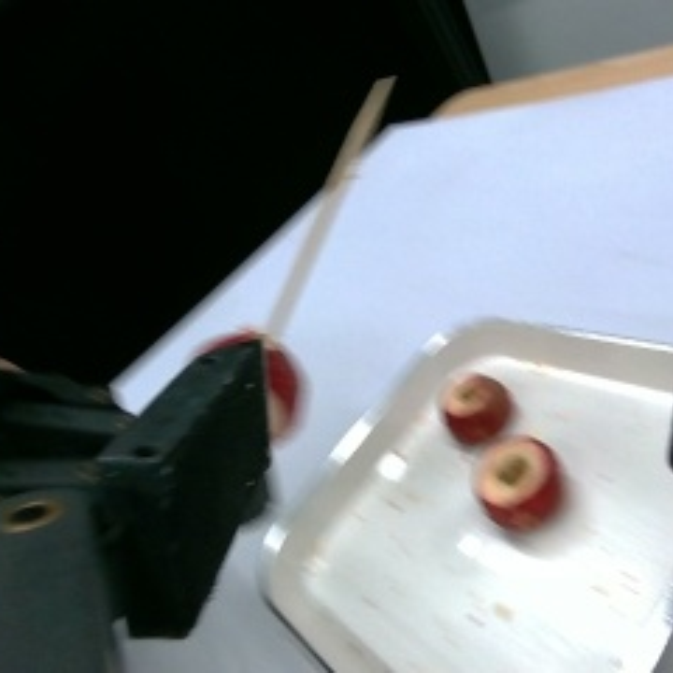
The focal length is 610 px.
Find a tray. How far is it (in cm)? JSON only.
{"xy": [410, 590], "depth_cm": 21.5}
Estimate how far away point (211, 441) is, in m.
0.079
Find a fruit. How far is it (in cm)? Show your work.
Pixel: (520, 472)
Endpoints: (518, 436), (518, 528)
Apparent span = 528 - 436 = 92 px
Physical span: about 3.1 cm
Distance from the camera = focal length * physical span / apparent span = 610 * 3.1 / 92 = 20.6 cm
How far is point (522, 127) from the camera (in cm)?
47.2
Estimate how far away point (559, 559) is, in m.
0.194
